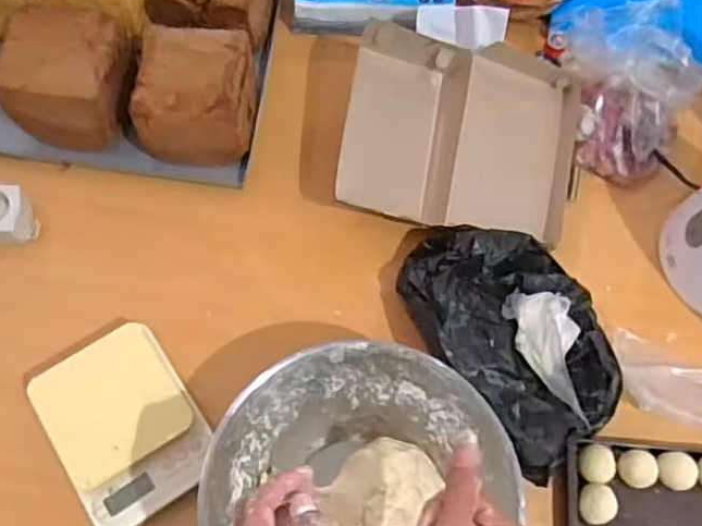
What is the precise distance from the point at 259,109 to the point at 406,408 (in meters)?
0.380

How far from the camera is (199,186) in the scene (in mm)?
774

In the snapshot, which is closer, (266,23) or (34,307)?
(34,307)

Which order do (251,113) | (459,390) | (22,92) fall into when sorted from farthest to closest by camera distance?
(251,113) > (22,92) > (459,390)

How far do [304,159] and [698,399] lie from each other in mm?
482

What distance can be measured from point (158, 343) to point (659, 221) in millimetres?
557

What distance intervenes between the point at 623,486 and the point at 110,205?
0.600 meters

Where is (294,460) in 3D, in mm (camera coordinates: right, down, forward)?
(-56, 194, 674)

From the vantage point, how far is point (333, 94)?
82.7cm

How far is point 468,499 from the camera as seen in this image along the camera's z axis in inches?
17.60

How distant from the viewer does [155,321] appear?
2.382 feet

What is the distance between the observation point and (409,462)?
63.2 cm

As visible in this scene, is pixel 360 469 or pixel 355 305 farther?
pixel 355 305

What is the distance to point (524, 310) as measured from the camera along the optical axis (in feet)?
2.284

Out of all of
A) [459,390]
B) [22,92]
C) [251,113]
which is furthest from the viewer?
[251,113]

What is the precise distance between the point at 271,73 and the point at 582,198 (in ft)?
1.259

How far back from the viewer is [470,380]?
0.615 metres

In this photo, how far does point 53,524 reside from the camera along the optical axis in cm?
64.9

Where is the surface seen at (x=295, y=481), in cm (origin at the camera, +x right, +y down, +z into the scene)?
(-3.6, 14.2, 44.4)

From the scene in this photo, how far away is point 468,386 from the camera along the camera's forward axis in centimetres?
60.7

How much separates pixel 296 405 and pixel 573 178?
392mm

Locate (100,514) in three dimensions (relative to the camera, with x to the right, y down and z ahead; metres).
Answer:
(-0.231, 0.232, 0.622)
